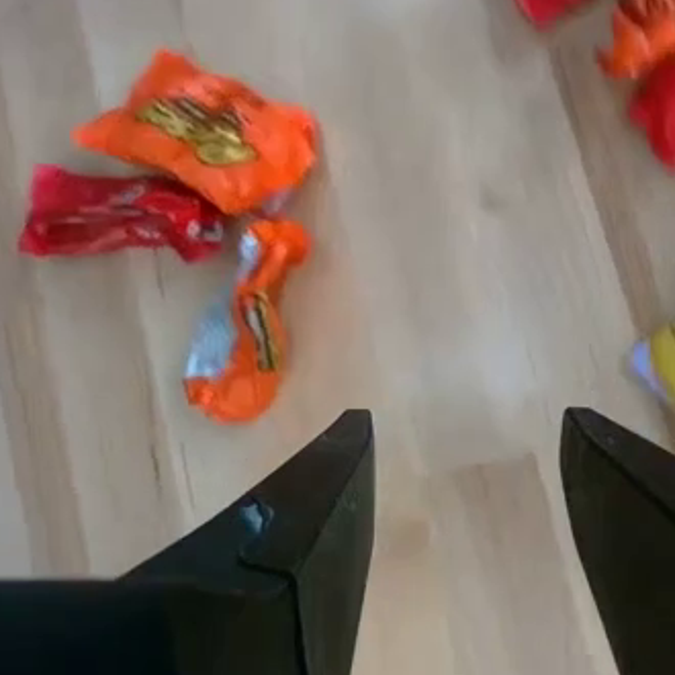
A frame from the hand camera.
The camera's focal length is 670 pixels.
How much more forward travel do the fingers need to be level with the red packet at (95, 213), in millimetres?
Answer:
around 153 mm
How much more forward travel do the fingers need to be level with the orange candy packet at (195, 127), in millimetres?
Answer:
around 154 mm
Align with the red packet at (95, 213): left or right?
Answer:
left
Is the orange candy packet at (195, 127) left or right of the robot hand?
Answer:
left
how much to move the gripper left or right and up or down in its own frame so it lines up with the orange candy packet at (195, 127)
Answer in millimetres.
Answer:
93 mm to the left, 40 mm up
